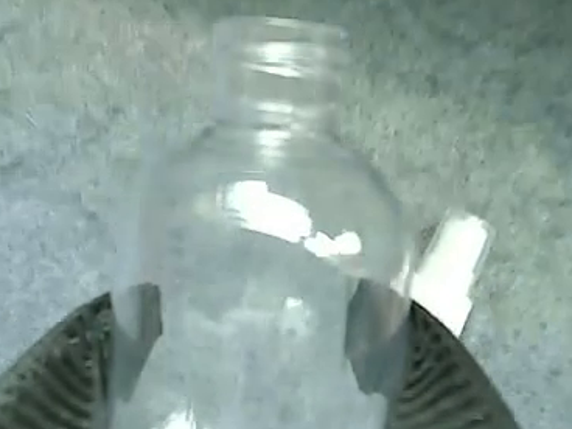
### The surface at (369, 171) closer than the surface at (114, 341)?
no

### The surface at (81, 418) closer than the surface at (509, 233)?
yes

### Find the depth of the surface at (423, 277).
8.8 inches

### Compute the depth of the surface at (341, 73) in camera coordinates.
9.7 inches

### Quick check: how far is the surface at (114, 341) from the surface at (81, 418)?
0.7 inches

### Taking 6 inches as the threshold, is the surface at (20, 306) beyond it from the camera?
yes

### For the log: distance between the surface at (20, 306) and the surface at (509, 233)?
6.6 inches

